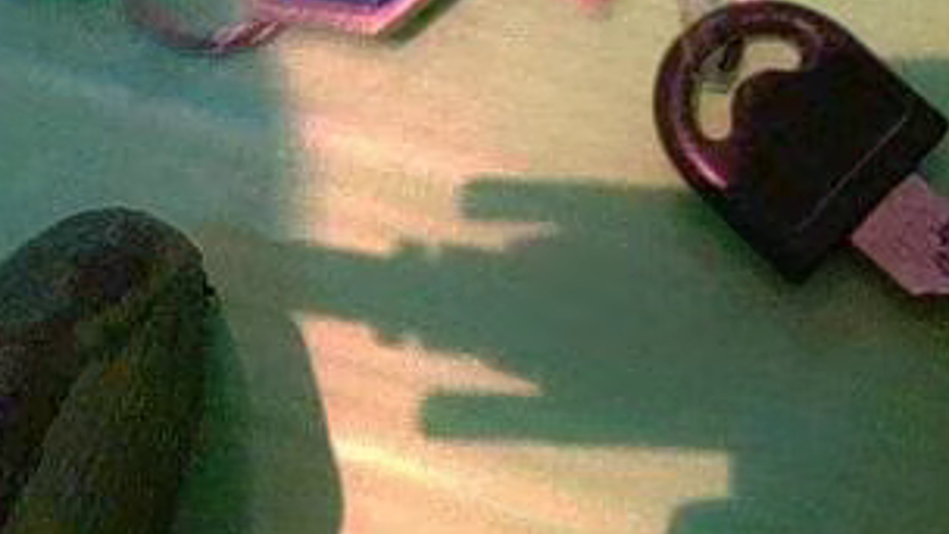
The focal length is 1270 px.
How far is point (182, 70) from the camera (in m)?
0.114
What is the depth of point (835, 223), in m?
0.102
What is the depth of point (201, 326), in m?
0.091
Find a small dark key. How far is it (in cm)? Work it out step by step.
Location: (810, 173)
Edges: (753, 245), (906, 85)
Apparent span = √((906 − 753)² + (245 − 85)²) = 221 px
Actual span ≈ 1.9 cm
Depth = focal length × actual span ÷ apparent span = 1270 × 1.9 ÷ 221 = 10.9 cm
